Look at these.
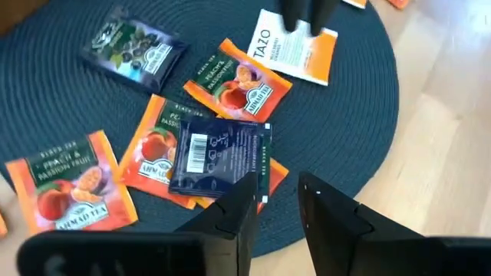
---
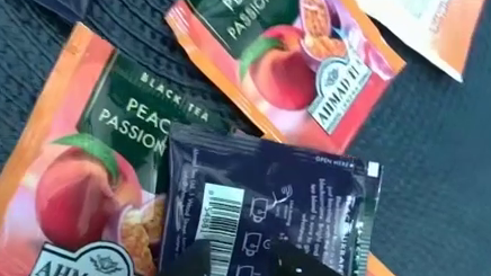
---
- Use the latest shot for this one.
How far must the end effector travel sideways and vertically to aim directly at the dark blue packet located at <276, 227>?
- 0.6in to the right, then 0.2in up
